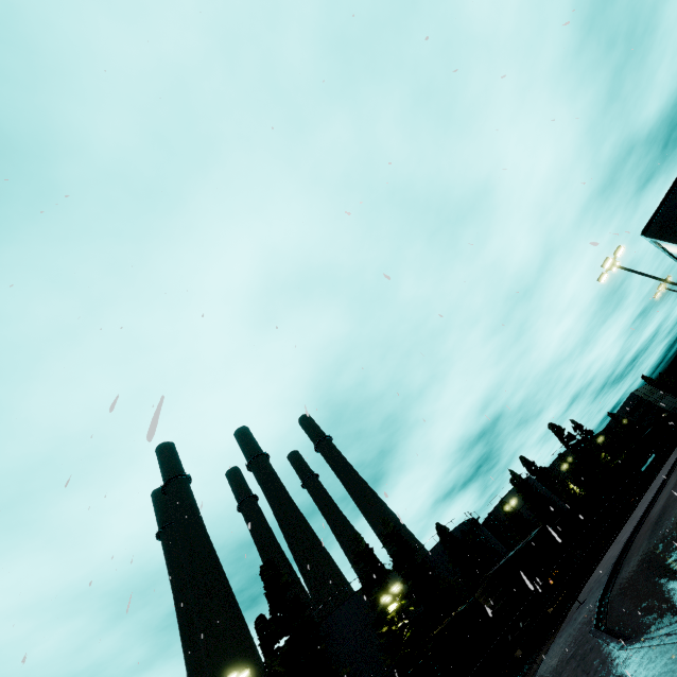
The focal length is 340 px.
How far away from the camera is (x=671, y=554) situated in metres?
14.9

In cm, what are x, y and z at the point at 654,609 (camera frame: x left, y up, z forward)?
(-1090, -937, 1172)

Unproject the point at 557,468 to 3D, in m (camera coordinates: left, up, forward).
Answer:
(-49.37, -29.31, 76.49)

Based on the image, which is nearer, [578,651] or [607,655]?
[607,655]

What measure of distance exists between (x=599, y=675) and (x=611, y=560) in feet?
66.7

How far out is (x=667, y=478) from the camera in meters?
36.6

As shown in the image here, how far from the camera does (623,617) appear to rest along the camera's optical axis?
559 inches

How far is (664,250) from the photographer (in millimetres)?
20705

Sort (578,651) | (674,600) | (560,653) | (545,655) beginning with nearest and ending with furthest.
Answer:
1. (674,600)
2. (578,651)
3. (560,653)
4. (545,655)

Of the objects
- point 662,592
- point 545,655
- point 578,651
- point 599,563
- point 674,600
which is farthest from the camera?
point 599,563

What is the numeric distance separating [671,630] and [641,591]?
8.73 meters

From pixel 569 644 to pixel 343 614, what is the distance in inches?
1014

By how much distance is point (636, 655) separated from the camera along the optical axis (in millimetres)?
9217

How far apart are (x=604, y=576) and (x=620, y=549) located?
4182 millimetres

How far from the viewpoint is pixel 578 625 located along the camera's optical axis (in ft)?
62.0

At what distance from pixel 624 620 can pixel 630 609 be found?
64 cm

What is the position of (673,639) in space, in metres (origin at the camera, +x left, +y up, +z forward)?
(-7.85, -7.05, 7.96)

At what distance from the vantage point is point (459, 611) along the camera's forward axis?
28.1m

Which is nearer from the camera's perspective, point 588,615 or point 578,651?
point 578,651

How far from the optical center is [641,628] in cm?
1144

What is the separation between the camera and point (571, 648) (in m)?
16.3

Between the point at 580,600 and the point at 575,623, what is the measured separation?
604cm
